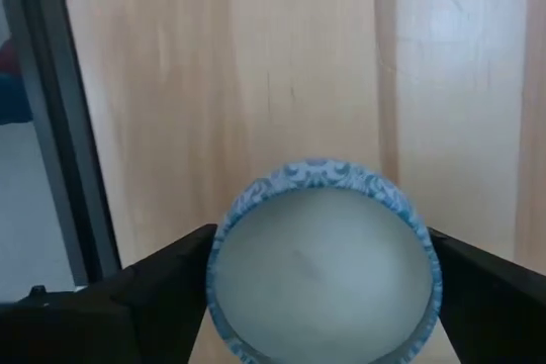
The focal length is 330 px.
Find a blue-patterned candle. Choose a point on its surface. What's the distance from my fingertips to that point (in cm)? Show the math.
Where the fingertips would meet: pixel (319, 239), depth ~ 10.9 cm
Blue-patterned candle: pixel (324, 268), depth ~ 8.5 cm
Forward = object depth - fingertip depth = 8.5 - 10.9 = -2.4 cm
Right of the fingertips ~ -0.1 cm
Down from the fingertips ~ 0.3 cm
Straight-line distance = sqrt(forward**2 + right**2 + down**2) = sqrt((-2.4)**2 + (-0.1)**2 + 0.3**2) = 2.4 cm
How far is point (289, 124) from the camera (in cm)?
10.6
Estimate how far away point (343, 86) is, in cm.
10.2
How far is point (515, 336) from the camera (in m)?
0.066
